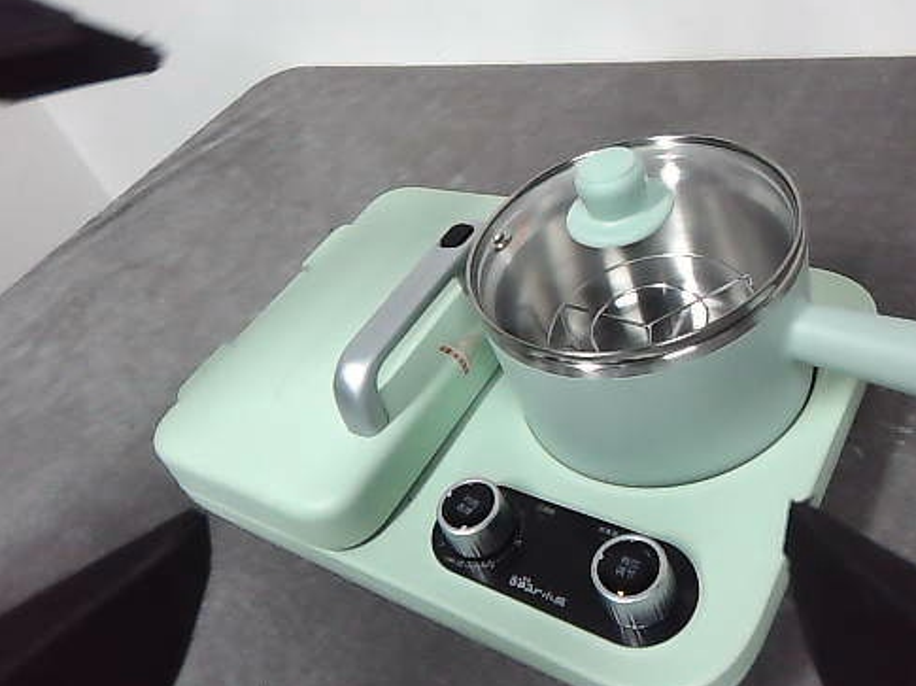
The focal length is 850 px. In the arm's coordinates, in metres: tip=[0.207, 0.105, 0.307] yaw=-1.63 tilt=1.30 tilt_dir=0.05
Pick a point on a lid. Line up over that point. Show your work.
Lid: at (639, 256)
Where the gripper would land: below the image
Error right in the image ≈ 0.022 m
Error up in the image ≈ 0.258 m
Image right, in the arm's axes = (cos(yaw), sin(yaw)) = (cos(-1.63), sin(-1.63)) = (-0.059, -0.998)
Image up, in the arm's axes = (-sin(yaw), cos(yaw)) = (0.998, -0.059)
Move = error right × image right + error up × image up = 0.022 × (-0.059, -0.998) + 0.258 × (0.998, -0.059) = (0.256, -0.037) m
Goal = tip + move = (0.207, 0.105) + (0.256, -0.037) = (0.463, 0.068) m
Length of the move = √(0.256² + (-0.037)²) = 0.259 m
Lined up already (within 0.02 m)? 0.259 ≥ 0.02, so no
